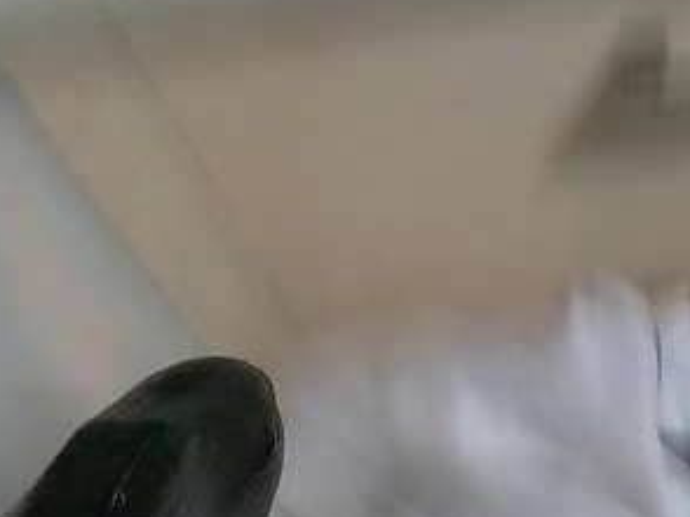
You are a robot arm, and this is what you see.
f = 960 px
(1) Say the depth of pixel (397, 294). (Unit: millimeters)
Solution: Pixel (397, 294) lies at roughly 454 millimeters from the camera.
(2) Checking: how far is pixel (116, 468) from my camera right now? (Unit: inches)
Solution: The camera sees pixel (116, 468) at a depth of 2.9 inches.
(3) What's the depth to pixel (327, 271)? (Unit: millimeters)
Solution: Pixel (327, 271) sits 451 millimeters from the camera.
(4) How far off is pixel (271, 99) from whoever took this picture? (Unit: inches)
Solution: The range from the camera to pixel (271, 99) is 14.5 inches.
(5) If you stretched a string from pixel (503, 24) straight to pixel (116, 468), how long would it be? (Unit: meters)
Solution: From pixel (503, 24) to pixel (116, 468) it is 0.266 meters.
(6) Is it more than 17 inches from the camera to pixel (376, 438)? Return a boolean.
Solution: False
